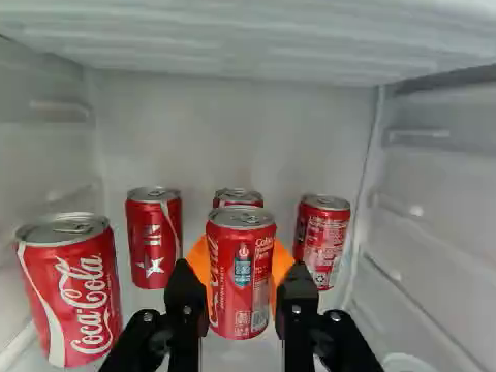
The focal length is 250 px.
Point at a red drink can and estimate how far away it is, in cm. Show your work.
Pixel: (153, 209)
Opposite edges: (128, 238), (181, 238)
Span in pixels = 181 - 128 = 53 px
True span ~ 5.3 cm
Distance = focal length * true span / span in pixels = 250 * 5.3 / 53 = 25.0 cm
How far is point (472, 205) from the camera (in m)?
0.216
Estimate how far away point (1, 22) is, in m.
0.135
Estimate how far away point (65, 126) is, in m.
0.252
